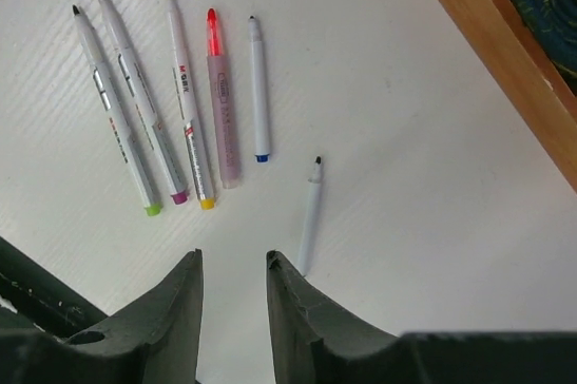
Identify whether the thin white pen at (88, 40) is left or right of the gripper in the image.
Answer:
My answer: left.
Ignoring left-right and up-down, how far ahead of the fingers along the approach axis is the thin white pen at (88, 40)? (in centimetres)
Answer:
Roughly 14.9 cm.
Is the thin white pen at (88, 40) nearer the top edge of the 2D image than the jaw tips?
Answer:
Yes.
